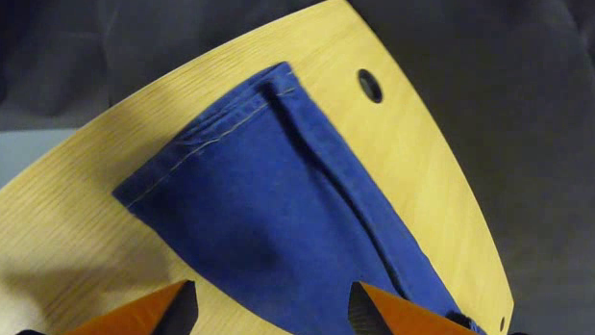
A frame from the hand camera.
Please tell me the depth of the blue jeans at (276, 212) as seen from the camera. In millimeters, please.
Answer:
225 millimeters
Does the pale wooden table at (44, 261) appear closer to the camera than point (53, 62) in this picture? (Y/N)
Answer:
Y
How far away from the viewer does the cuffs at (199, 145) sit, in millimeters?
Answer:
195 millimeters
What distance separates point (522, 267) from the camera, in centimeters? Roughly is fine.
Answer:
64 centimeters
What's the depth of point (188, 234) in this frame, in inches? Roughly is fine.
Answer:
7 inches
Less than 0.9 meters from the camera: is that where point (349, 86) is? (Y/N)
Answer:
Y
